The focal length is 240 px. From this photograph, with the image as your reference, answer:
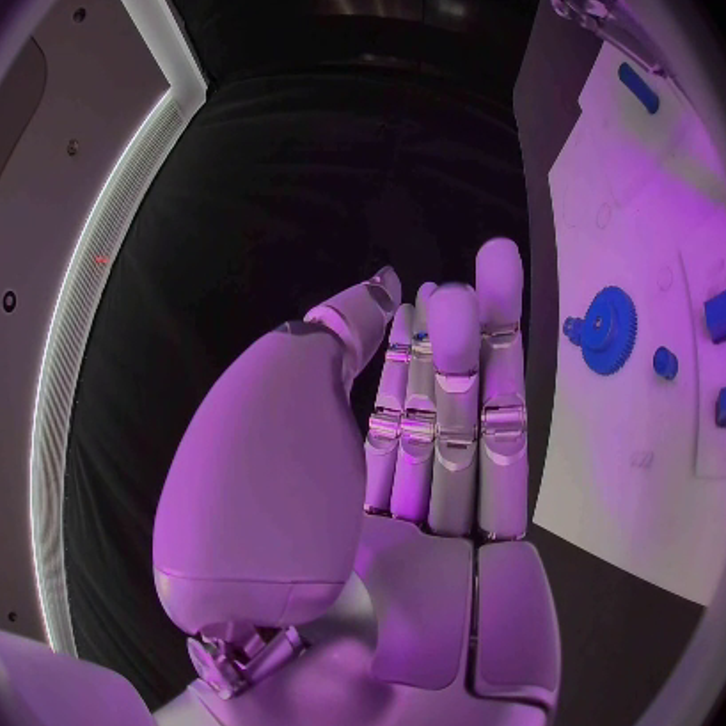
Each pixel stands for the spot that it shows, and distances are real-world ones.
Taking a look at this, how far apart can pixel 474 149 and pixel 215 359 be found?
100.7 cm

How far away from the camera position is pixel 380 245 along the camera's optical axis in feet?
2.087

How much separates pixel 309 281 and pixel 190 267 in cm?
45.1

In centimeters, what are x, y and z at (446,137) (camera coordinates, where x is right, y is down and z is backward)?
(30.6, -64.2, -69.9)

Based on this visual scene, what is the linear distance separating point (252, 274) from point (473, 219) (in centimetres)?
65.9

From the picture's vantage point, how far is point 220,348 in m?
0.611

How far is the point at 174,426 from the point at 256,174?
2.460 feet

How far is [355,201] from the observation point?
0.672m

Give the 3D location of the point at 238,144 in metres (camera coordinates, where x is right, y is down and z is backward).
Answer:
(-0.509, -0.752, -0.785)

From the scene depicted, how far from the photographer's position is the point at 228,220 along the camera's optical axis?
69.8cm

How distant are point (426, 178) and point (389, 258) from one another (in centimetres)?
27.8

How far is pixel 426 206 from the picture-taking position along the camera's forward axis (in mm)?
649

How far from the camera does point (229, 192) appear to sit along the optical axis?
72.6cm

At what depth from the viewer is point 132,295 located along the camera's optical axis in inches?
26.46

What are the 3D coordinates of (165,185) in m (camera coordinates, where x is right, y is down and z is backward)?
(-0.905, -0.686, -0.783)

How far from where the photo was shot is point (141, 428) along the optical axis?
1.902ft

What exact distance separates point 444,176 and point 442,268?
0.285 metres

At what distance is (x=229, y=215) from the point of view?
0.703 m
